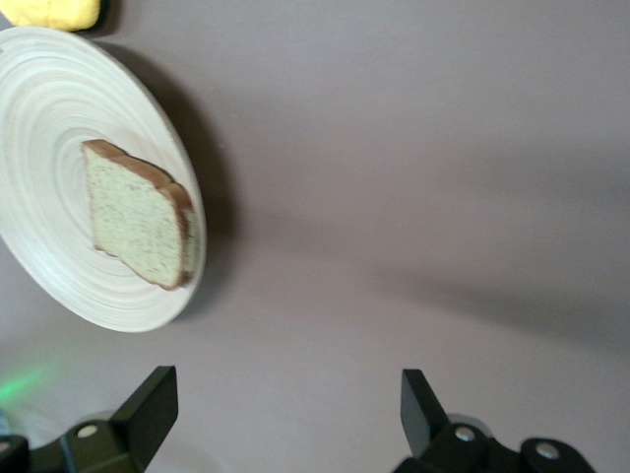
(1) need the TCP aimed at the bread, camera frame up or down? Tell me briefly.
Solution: Should be up.
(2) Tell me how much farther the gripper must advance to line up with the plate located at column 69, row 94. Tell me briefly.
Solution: About 19.7 cm along the axis.
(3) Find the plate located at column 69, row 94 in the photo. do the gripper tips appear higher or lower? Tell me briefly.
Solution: The gripper tips are lower in the photo.
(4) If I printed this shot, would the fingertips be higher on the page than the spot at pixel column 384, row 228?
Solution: No.
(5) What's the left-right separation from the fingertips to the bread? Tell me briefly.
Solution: 13.9 cm to the left, approximately.
